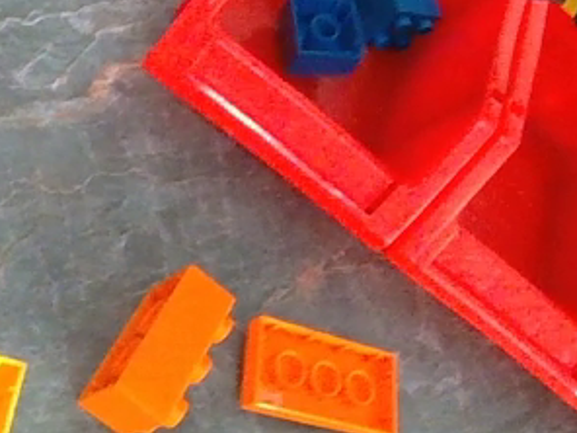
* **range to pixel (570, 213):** 42 cm
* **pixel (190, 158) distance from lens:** 30 cm
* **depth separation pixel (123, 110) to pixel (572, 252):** 11 cm
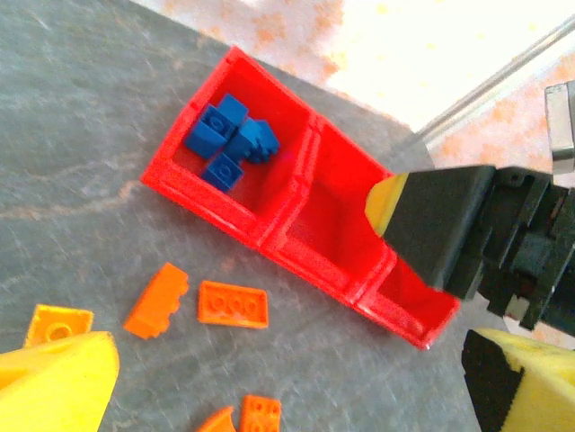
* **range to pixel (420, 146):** 80 cm
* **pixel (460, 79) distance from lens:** 73 cm
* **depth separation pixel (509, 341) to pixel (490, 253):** 8 cm
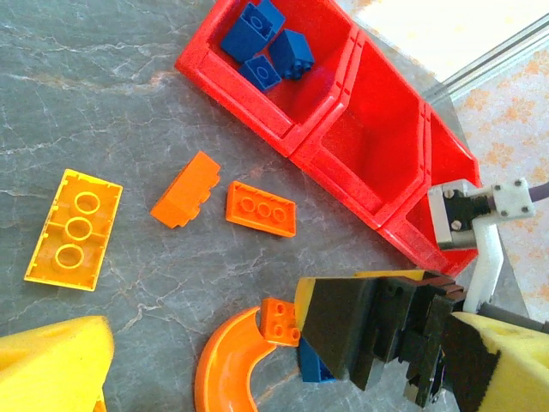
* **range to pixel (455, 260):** 37 cm
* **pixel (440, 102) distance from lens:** 70 cm
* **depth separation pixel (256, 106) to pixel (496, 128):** 43 cm
